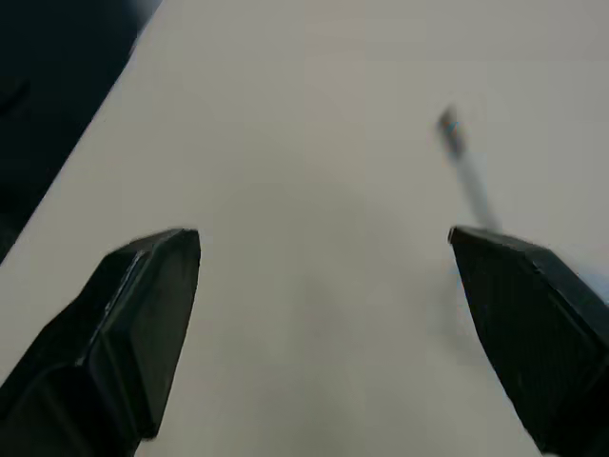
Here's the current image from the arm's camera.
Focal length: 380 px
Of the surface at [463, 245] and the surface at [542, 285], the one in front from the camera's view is the surface at [542, 285].
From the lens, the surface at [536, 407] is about 6.6cm away.
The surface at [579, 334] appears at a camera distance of 5.7cm.
